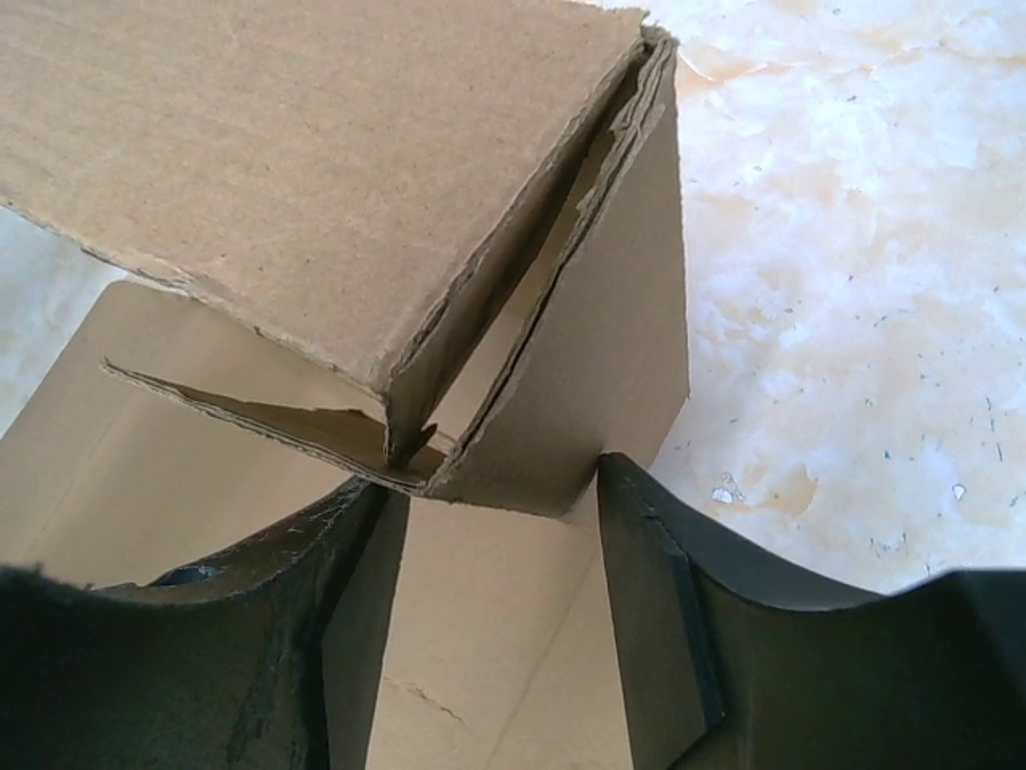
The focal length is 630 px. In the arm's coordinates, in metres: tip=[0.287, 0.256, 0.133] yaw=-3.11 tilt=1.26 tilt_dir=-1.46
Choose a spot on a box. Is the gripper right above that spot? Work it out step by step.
Box: pixel (396, 185)
Spot straight below the gripper: (497, 475)
Offset right in the picture ~ 0.004 m
Offset up in the picture ~ 0.023 m
Picture right, in the arm's axes = (cos(yaw), sin(yaw)) = (cos(-3.11), sin(-3.11)) = (-1.000, -0.032)
Picture up, in the arm's axes = (-sin(yaw), cos(yaw)) = (0.032, -1.000)
Move = offset right * picture right + offset up * picture up = 0.004 * (-1.000, -0.032) + 0.023 * (0.032, -1.000) = (-0.003, -0.023) m
Target = tip + move = (0.287, 0.256) + (-0.003, -0.023) = (0.284, 0.233) m
Length of the move = sqrt((-0.003)**2 + (-0.023)**2) = 0.023 m
Lined up (within 0.02 m)? 0.023 >= 0.02, so no
